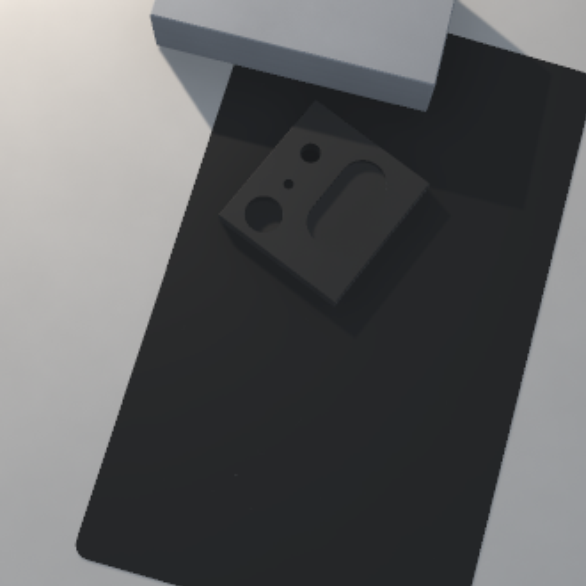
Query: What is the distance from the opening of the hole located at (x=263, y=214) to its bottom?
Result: roughly 0.8 cm
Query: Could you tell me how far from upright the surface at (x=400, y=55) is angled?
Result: roughly 90°
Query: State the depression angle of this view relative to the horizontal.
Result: roughly 75°
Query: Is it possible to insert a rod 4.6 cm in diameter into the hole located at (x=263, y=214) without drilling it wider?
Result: no
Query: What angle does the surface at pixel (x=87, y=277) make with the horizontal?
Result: roughly 0°
